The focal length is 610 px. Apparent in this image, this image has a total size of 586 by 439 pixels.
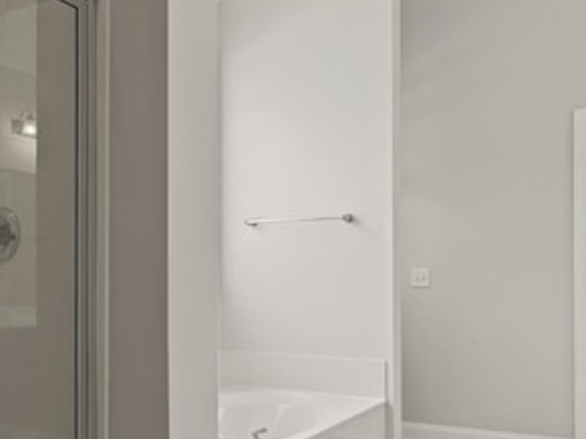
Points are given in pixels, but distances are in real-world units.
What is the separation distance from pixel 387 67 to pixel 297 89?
1.82 ft

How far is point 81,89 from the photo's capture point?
67.3 inches

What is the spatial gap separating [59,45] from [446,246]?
2710 millimetres

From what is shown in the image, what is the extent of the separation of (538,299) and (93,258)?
2.69 metres

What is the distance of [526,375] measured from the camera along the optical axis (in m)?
3.45

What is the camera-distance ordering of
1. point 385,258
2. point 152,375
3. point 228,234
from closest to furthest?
point 152,375 → point 385,258 → point 228,234

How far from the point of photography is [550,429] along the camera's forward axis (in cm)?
335

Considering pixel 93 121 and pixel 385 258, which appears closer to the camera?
pixel 93 121

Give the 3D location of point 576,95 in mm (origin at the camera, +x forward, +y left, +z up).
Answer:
(3460, -1641, 702)

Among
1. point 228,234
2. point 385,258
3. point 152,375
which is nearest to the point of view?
point 152,375

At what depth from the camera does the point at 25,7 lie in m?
1.63

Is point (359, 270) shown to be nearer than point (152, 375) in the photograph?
No

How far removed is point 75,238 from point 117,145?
0.89 feet

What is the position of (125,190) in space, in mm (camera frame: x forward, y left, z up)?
(1661, 436, 69)

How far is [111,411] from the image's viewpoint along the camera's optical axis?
162 cm

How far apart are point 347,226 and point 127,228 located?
167 centimetres

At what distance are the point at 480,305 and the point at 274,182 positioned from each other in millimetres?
1463

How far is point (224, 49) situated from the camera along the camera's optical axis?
3.78 m

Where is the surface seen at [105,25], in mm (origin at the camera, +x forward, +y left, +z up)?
(1729, 493, 510)

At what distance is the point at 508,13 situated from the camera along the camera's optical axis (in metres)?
3.73

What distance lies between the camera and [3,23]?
158 cm

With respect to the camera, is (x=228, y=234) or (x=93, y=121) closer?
(x=93, y=121)

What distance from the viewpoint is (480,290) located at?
3634mm
